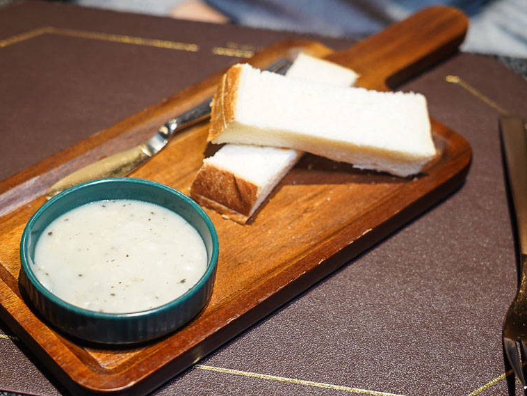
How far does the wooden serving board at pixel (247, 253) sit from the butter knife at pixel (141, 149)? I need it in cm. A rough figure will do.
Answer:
9
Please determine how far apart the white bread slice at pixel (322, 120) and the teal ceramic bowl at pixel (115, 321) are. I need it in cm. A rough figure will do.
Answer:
17
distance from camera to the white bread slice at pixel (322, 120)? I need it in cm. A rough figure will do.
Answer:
50
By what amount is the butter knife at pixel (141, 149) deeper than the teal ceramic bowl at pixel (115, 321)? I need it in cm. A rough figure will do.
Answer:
11
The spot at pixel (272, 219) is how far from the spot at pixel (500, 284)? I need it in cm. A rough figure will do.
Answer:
12
